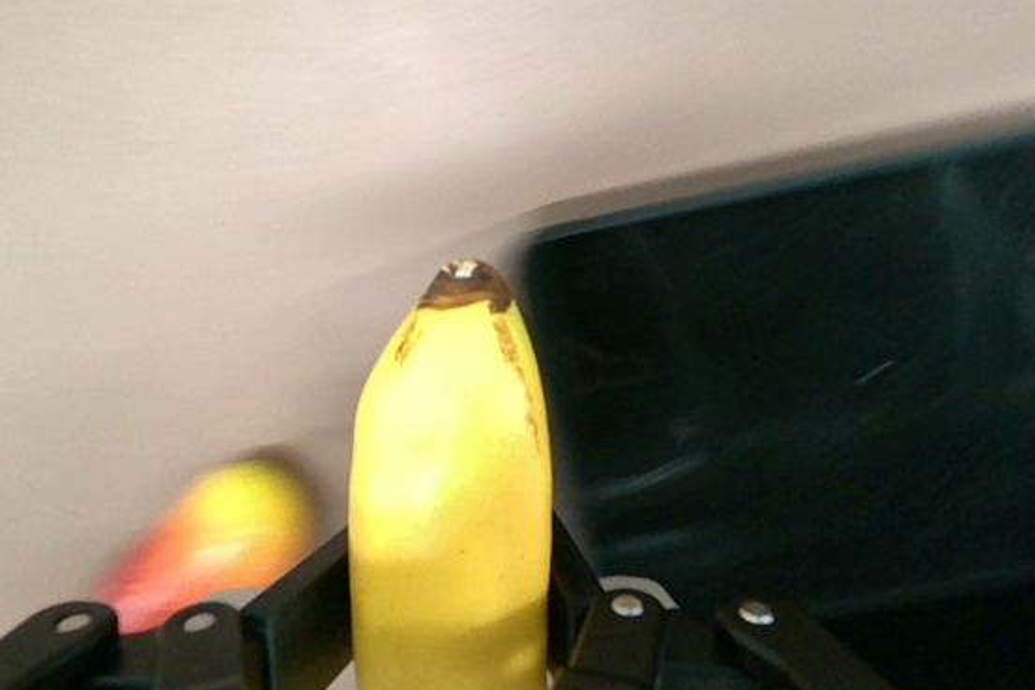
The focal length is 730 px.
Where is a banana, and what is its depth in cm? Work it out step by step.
Location: (450, 479)
Opposite edges: (350, 486), (551, 486)
Span in the image = 551 - 350 = 201 px
Actual span ≈ 3.6 cm
Depth = focal length × actual span / span in the image = 730 × 3.6 / 201 = 13.1 cm
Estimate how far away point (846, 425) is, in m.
0.326
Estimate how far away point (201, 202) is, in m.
0.302
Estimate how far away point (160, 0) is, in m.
0.284
